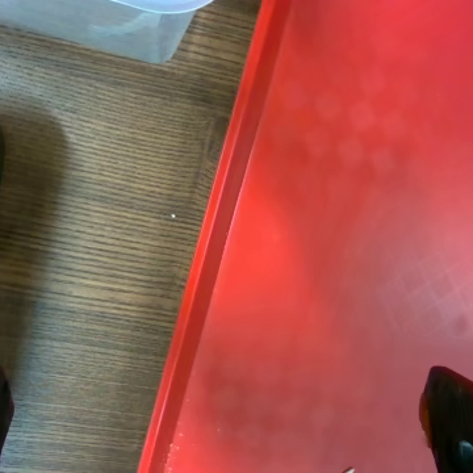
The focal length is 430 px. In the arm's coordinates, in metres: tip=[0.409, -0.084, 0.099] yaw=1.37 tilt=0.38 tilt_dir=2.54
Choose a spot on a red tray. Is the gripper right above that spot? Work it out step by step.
Red tray: pixel (419, 242)
Going straight down, the gripper lands at: (182, 285)
Gap right in the picture ~ 0.121 m
Gap up in the picture ~ 0.019 m
Picture right, in the arm's axes = (cos(yaw), sin(yaw)) = (cos(1.37), sin(1.37)) = (0.199, 0.980)
Picture up, in the arm's axes = (-sin(yaw), cos(yaw)) = (-0.980, 0.199)
Move = gap right * picture right + gap up * picture up = 0.121 * (0.199, 0.980) + 0.019 * (-0.980, 0.199) = (0.005, 0.122) m
Target = tip + move = (0.409, -0.084) + (0.005, 0.122) = (0.414, 0.038) m
Length of the move = sqrt(0.005**2 + 0.122**2) = 0.122 m
Lined up (within 0.02 m)? 0.122 >= 0.02, so no
